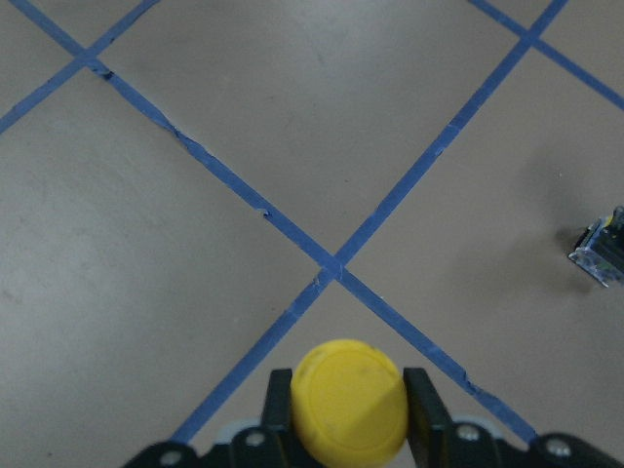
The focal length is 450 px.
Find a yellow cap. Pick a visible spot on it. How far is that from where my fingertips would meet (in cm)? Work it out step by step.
Where the fingertips would meet: at (347, 397), depth ≈ 16.0 cm
Yellow cap: at (347, 387), depth ≈ 13.4 cm
Forward = object depth − fingertip depth = 13.4 − 16.0 = -2.6 cm
Right of the fingertips ≈ -0.2 cm
Down from the fingertips ≈ -1.2 cm
Straight-line distance = √(forward² + right² + down²) = √((-2.6)² + (-0.2)² + (-1.2)²) = 2.9 cm
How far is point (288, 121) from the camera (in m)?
0.322
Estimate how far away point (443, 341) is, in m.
0.284
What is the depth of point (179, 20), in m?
0.342
